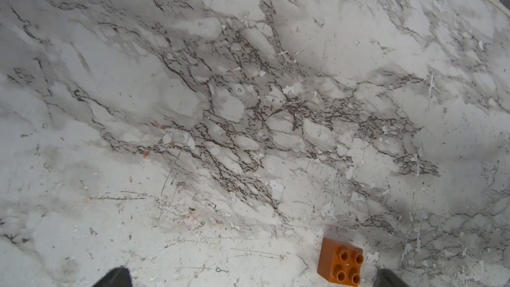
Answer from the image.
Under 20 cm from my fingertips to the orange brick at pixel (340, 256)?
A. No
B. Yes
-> B
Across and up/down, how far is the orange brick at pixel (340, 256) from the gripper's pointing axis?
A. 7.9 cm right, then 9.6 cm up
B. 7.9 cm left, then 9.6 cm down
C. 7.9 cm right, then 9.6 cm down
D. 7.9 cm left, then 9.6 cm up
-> C
